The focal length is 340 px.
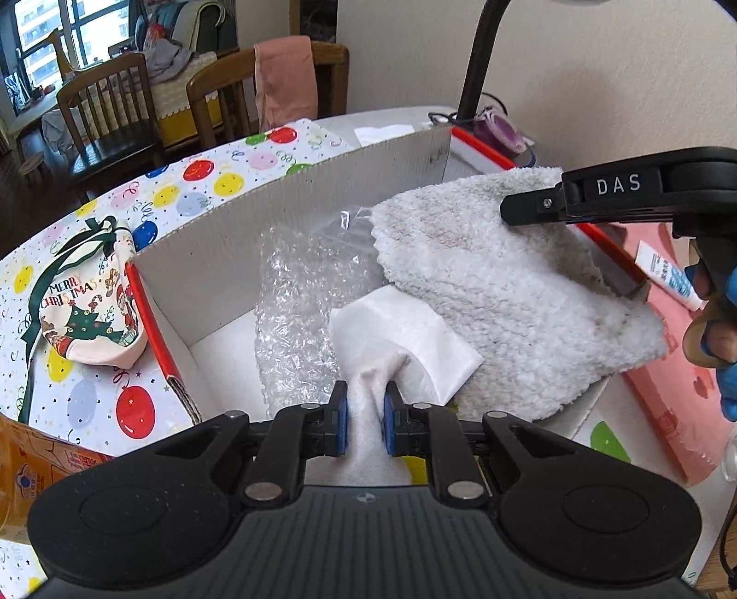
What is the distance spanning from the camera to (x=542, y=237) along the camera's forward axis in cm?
17.1

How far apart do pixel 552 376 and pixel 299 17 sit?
210.8 centimetres

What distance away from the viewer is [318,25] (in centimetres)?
241.1

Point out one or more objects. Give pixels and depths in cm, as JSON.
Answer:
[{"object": "box", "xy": [230, 230], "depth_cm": 20.9}]

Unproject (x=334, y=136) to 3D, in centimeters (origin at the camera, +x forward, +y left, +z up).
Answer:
(43.4, 4.2, 23.5)

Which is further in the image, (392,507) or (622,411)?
(622,411)

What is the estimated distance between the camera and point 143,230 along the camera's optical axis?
327 mm

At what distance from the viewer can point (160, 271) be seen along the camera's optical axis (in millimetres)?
189

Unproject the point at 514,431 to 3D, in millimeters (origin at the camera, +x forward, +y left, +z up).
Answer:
(84, -41, -34)

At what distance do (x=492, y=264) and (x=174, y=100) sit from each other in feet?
5.776

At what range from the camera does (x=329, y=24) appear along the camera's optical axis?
232.7 centimetres

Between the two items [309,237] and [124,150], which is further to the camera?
[124,150]

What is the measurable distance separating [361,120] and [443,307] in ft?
1.350

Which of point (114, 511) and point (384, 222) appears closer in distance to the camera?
point (114, 511)

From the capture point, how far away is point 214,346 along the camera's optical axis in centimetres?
25.6

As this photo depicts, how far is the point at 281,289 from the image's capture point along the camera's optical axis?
21.7 cm

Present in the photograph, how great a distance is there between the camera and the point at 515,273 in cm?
16.7

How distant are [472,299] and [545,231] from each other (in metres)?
0.058
